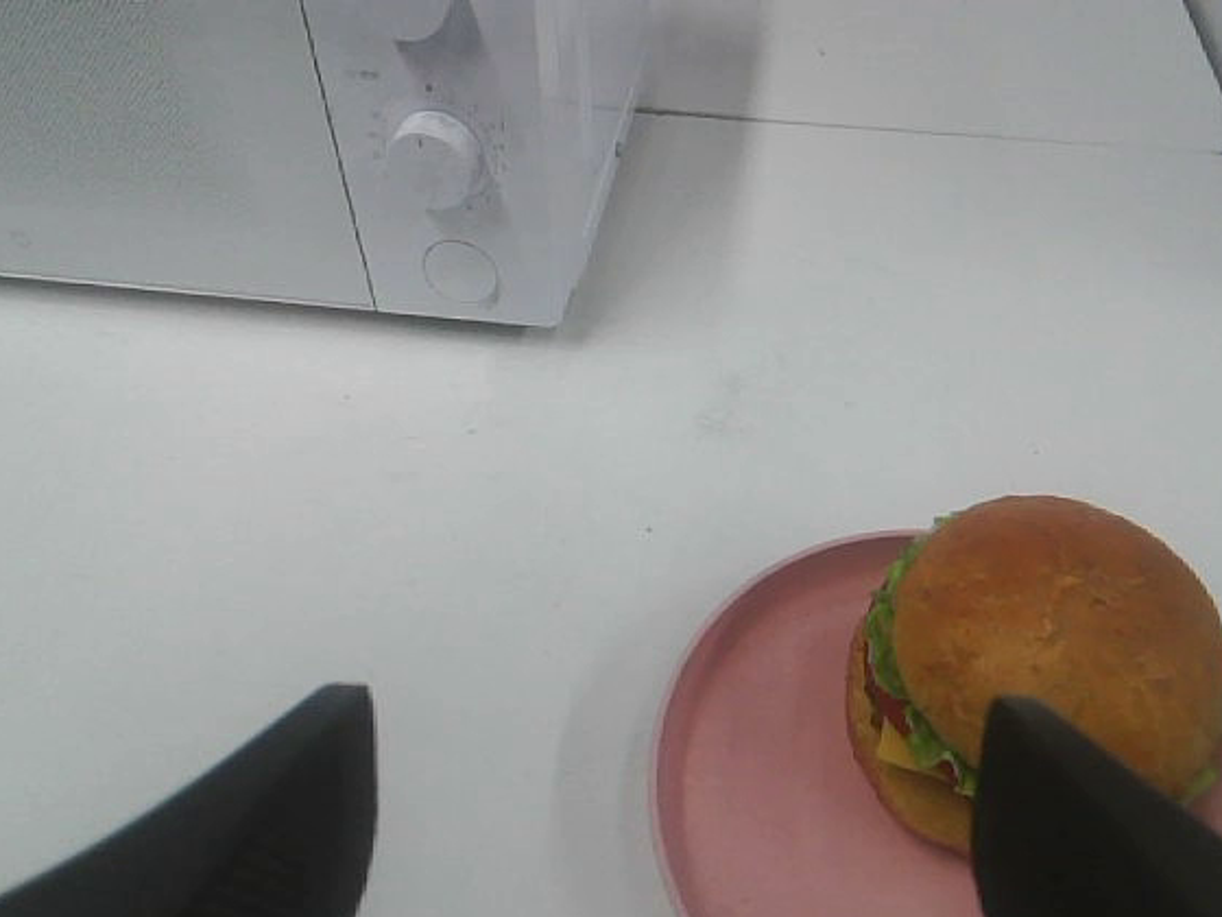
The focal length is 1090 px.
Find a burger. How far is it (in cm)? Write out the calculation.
Location: (1050, 642)
Edges: (850, 706), (1221, 622)
Span in the image = sqrt((1221 - 850)^2 + (706 - 622)^2) = 380 px
True span ≈ 11.8 cm
Distance = focal length * true span / span in the image = 1090 * 11.8 / 380 = 33.8 cm
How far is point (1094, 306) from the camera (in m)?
0.574
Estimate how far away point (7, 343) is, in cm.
54.5
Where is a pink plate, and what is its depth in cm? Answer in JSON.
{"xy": [756, 806], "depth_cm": 37.5}
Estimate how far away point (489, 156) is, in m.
0.470
